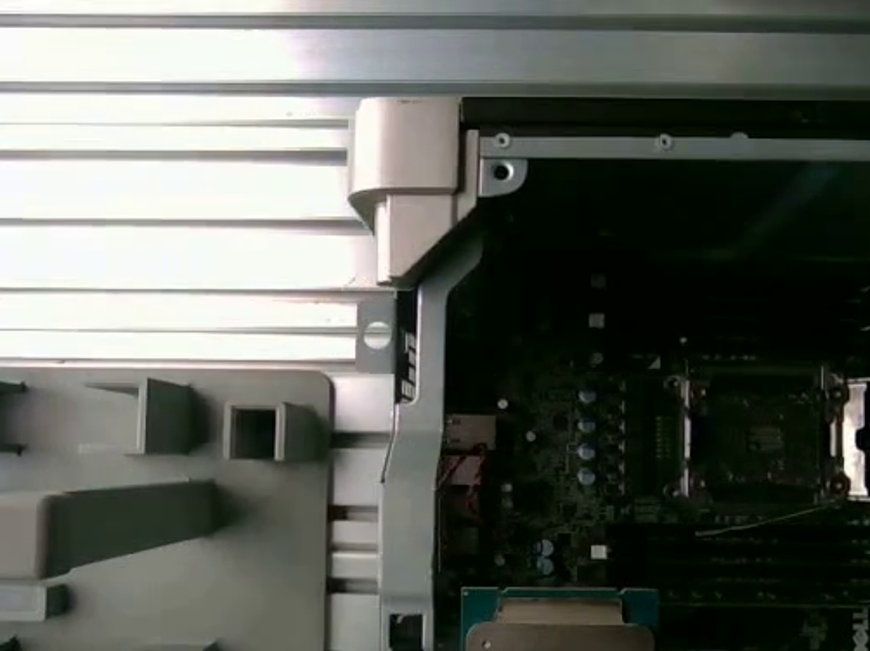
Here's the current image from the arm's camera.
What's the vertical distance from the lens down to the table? Approx. 37.5 centimeters
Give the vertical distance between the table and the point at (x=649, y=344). Approx. 2.0 centimeters
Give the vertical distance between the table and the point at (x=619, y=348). Approx. 2.0 centimeters
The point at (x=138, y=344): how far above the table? Approx. 0.0 centimeters
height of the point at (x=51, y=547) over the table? Approx. 14.1 centimeters
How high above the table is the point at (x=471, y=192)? Approx. 16.7 centimeters
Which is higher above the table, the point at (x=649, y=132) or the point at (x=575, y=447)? The point at (x=649, y=132)
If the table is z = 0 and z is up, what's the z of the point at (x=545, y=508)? Approx. 1.9 centimeters
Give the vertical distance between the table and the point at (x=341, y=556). Approx. 0.0 centimeters
